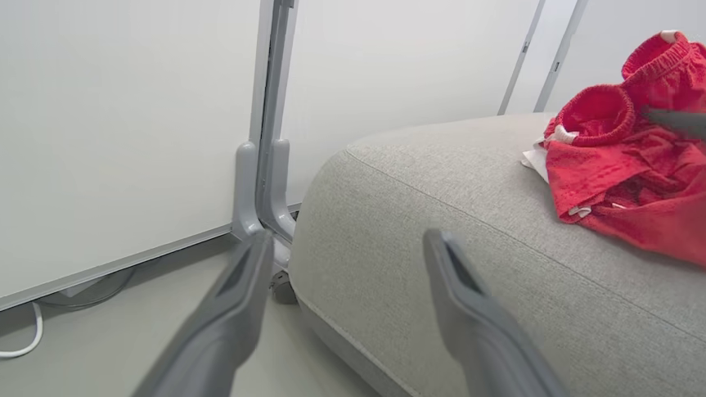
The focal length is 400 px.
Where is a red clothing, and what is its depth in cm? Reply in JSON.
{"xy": [672, 200], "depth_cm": 31.5}
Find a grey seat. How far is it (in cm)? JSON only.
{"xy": [693, 354], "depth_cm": 28.6}
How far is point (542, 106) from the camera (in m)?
1.405
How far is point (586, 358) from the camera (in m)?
0.318
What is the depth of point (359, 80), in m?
0.858
